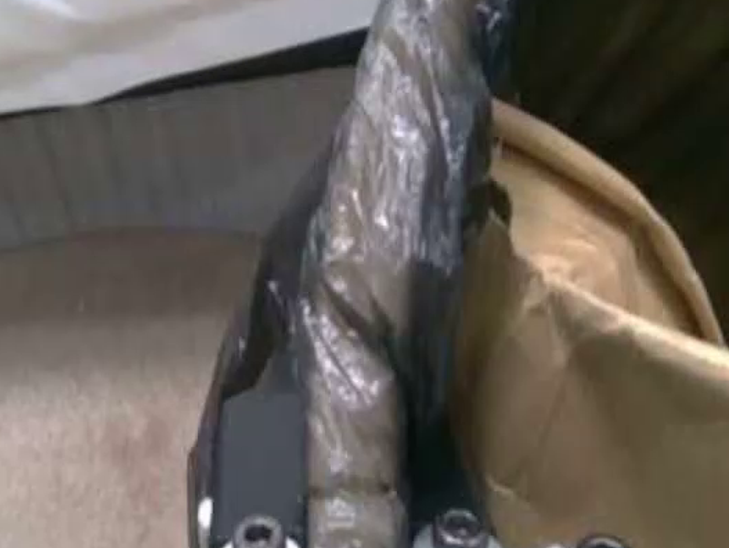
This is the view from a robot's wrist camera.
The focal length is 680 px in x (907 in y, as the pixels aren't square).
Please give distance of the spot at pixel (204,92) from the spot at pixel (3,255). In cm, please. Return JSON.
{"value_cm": 32.1}

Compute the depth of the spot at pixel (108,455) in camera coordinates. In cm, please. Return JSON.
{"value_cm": 63.7}

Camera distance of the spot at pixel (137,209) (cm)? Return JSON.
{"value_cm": 77.1}

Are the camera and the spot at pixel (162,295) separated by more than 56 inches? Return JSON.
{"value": false}

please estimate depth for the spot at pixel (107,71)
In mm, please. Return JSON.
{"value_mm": 535}

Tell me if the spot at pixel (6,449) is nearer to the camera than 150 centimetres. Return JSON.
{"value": true}

